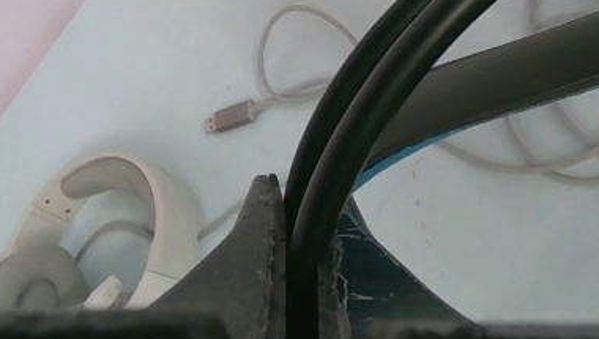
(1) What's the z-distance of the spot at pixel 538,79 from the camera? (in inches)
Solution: 4.1 inches.
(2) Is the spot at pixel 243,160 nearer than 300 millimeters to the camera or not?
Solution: Nope.
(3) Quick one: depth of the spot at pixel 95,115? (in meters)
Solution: 0.637 meters.
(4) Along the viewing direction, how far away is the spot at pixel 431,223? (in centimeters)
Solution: 43.9 centimeters.
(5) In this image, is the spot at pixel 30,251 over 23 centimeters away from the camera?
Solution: Yep.
